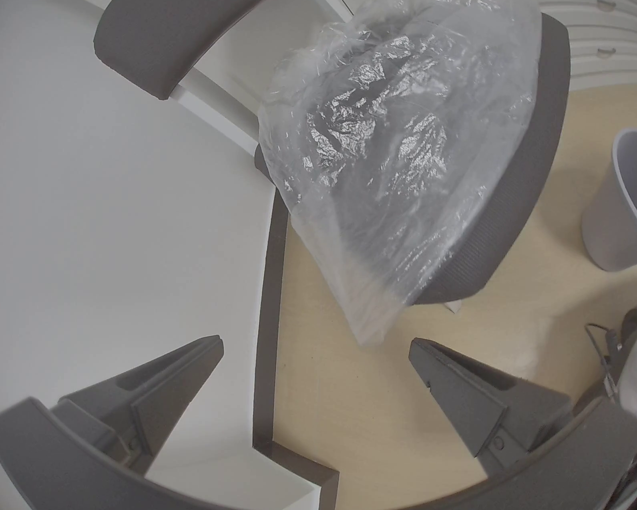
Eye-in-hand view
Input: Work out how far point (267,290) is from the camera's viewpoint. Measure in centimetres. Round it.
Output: 76 centimetres
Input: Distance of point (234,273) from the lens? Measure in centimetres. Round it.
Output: 66 centimetres
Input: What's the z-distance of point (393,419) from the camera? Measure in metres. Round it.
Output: 0.44 metres
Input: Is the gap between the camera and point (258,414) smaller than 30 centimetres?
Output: no
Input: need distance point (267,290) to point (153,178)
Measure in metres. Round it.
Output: 0.53 metres
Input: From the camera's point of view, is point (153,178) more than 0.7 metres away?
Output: no
